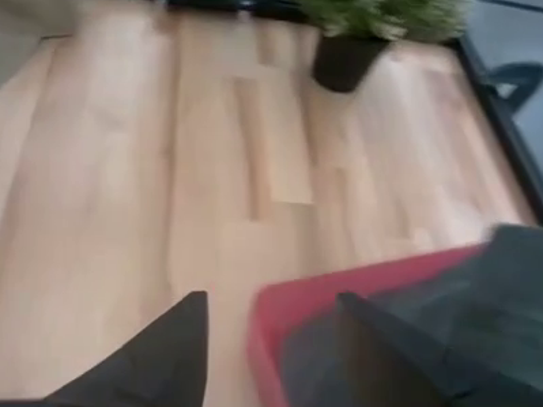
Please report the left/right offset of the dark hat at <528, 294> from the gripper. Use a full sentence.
Taken left-right from the claw, the dark hat at <528, 294> is located 12.7cm right.
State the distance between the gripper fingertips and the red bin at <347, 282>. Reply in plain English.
Straight-line range from the fingertips to the red bin at <347, 282>: 23.8cm.
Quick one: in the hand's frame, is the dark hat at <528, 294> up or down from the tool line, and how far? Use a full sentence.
The up/down move of the end effector in its own frame that lines it up with the dark hat at <528, 294> is 4.3cm down.
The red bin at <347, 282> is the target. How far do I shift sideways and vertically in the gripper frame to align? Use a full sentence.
Aligning the claw with the red bin at <347, 282> in gripper coordinates takes 7.4cm right and 9.5cm down.
